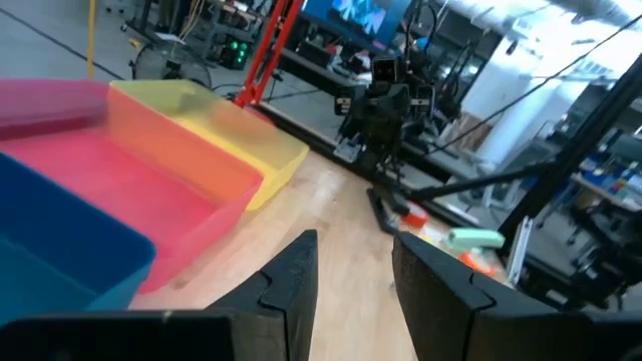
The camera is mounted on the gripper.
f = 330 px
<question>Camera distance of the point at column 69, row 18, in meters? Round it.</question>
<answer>around 3.45 m</answer>
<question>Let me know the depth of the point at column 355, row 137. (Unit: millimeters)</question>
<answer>around 863 mm</answer>
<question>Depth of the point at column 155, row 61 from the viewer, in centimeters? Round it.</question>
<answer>around 243 cm</answer>
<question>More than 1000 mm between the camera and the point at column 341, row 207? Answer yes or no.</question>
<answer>no</answer>
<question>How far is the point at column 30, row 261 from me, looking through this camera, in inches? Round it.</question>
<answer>around 10 in</answer>
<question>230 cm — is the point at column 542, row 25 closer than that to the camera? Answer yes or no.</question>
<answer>no</answer>
